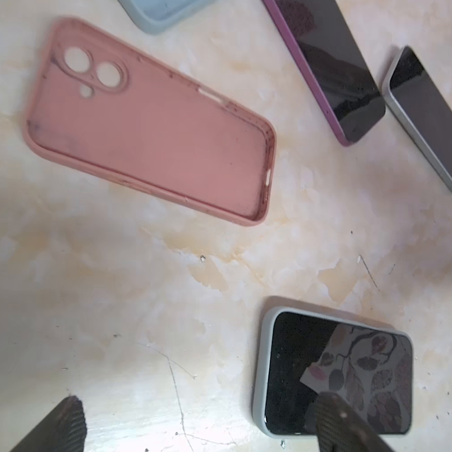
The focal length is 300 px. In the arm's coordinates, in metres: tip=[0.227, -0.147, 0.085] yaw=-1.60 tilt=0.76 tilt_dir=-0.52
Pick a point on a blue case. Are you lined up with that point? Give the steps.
Blue case: at (156, 8)
Spot straight below the gripper: (138, 371)
Offset right in the picture ≈ 0.002 m
Offset up in the picture ≈ 0.208 m
Picture right, in the arm's axes = (cos(yaw), sin(yaw)) = (cos(-1.60), sin(-1.60)) = (-0.029, -1.000)
Picture up, in the arm's axes = (-sin(yaw), cos(yaw)) = (1.000, -0.029)
Move = offset right * picture right + offset up * picture up = 0.002 * (-0.029, -1.000) + 0.208 * (1.000, -0.029) = (0.208, -0.008) m
Goal = tip + move = (0.227, -0.147) + (0.208, -0.008) = (0.435, -0.155) m
Distance to move = sqrt(0.208^2 + (-0.008)^2) = 0.208 m
Lined up (within 0.02 m)? 0.208 >= 0.02, so no
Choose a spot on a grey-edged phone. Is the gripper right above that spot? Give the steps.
Grey-edged phone: at (415, 101)
Spot straight below the gripper: (138, 371)
Offset right in the picture ≈ 0.265 m
Offset up in the picture ≈ 0.216 m
Picture right, in the arm's axes = (cos(yaw), sin(yaw)) = (cos(-1.60), sin(-1.60)) = (-0.029, -1.000)
Picture up, in the arm's axes = (-sin(yaw), cos(yaw)) = (1.000, -0.029)
Move = offset right * picture right + offset up * picture up = 0.265 * (-0.029, -1.000) + 0.216 * (1.000, -0.029) = (0.208, -0.271) m
Goal = tip + move = (0.227, -0.147) + (0.208, -0.271) = (0.435, -0.418) m
Distance to move = sqrt(0.208^2 + (-0.271)^2) = 0.342 m
Lined up (within 0.02 m)? 0.342 >= 0.02, so no
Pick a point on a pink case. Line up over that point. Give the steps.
Pink case: at (156, 135)
Spot straight below the gripper: (138, 371)
Offset right in the picture ≈ 0.005 m
Offset up in the picture ≈ 0.129 m
Picture right, in the arm's axes = (cos(yaw), sin(yaw)) = (cos(-1.60), sin(-1.60)) = (-0.029, -1.000)
Picture up, in the arm's axes = (-sin(yaw), cos(yaw)) = (1.000, -0.029)
Move = offset right * picture right + offset up * picture up = 0.005 * (-0.029, -1.000) + 0.129 * (1.000, -0.029) = (0.129, -0.009) m
Goal = tip + move = (0.227, -0.147) + (0.129, -0.009) = (0.356, -0.156) m
Distance to move = sqrt(0.129^2 + (-0.009)^2) = 0.129 m
Lined up before the move (within 0.02 m)? 0.129 >= 0.02, so no
